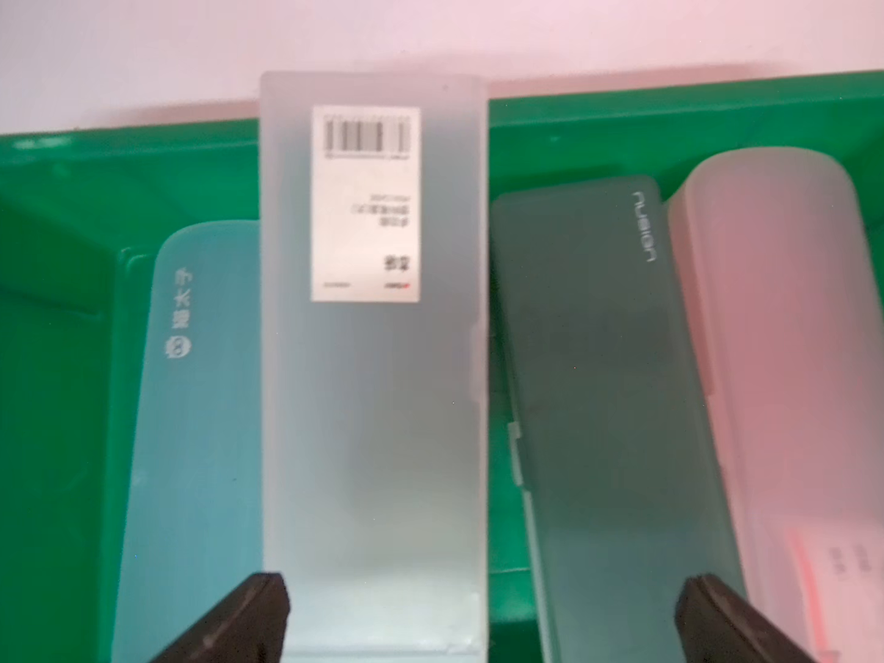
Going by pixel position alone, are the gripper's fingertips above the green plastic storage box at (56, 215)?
No.
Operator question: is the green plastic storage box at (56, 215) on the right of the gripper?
No.
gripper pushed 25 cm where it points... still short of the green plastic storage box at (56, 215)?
No.
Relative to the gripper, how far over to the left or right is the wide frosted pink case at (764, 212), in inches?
From here, 4 in to the right.
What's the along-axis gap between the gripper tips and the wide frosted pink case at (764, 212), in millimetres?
The wide frosted pink case at (764, 212): 118 mm.
